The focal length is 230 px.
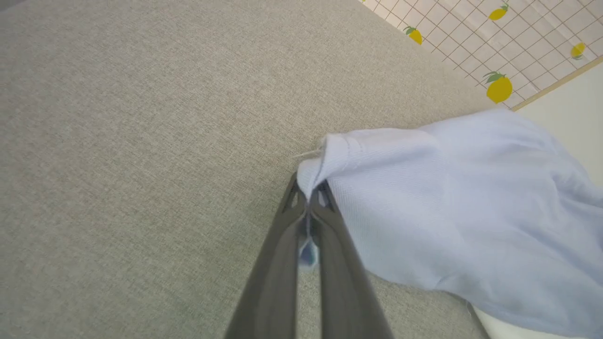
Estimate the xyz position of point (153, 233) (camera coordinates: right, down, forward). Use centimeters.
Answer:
(-9.0, 4.5, 14.0)

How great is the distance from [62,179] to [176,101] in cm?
8.6

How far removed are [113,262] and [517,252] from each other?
30.5 centimetres

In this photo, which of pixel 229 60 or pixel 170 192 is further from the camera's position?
pixel 229 60

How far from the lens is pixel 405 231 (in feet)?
0.515

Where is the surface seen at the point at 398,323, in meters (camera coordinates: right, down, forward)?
(0.071, 0.117, 0.161)

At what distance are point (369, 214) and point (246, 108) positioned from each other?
12.5cm

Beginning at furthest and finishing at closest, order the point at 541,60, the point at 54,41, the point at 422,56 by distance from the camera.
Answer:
the point at 541,60 > the point at 422,56 > the point at 54,41

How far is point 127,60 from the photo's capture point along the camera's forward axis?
6.99 inches

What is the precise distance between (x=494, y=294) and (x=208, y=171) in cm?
23.8

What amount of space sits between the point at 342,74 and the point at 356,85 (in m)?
0.019

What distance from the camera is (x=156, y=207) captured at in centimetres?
14.5

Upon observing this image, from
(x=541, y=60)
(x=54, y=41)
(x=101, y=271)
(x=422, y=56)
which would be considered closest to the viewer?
(x=101, y=271)

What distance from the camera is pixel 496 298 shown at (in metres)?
0.172

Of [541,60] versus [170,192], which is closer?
[170,192]

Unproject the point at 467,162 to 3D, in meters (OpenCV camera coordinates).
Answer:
(0.157, 0.002, 0.212)

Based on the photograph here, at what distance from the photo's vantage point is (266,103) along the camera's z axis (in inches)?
7.72

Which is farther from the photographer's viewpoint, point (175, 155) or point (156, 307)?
point (175, 155)

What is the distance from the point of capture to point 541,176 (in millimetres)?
226

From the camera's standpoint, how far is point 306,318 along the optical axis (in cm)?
14.7

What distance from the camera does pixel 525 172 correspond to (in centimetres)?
22.3

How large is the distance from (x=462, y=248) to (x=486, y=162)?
0.340ft

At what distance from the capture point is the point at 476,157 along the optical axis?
0.222m
